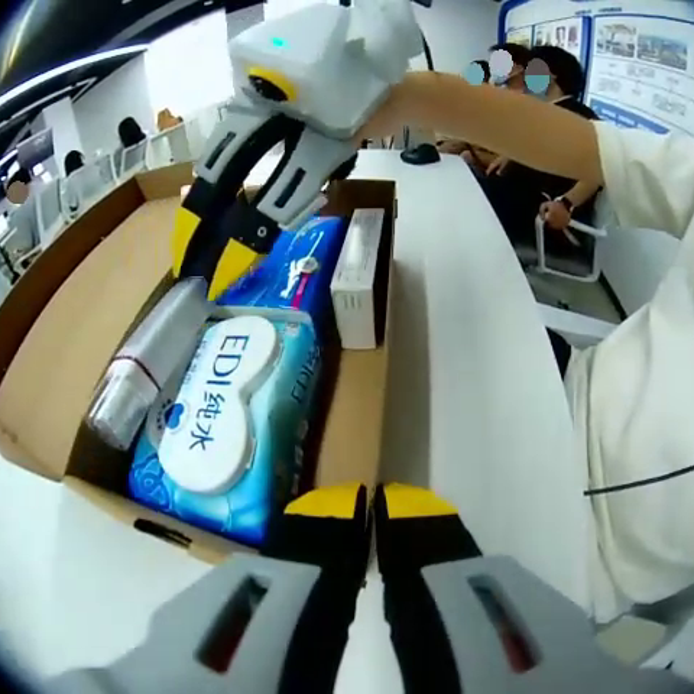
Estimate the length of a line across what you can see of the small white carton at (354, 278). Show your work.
True size ~ 2.8 cm
Opposite edges: (333, 277), (375, 279)
Size in pixels = sqrt((375 - 333)**2 + (279 - 277)**2) = 42 px
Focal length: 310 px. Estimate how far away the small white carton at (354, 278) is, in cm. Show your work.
Depth = focal length * true size / size in pixels = 310 * 2.8 / 42 = 20.7 cm
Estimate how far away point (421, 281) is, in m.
0.301
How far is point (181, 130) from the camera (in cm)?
276.4
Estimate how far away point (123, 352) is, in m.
0.131
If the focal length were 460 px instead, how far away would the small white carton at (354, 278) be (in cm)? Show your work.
Depth = focal length * true size / size in pixels = 460 * 2.8 / 42 = 30.7 cm
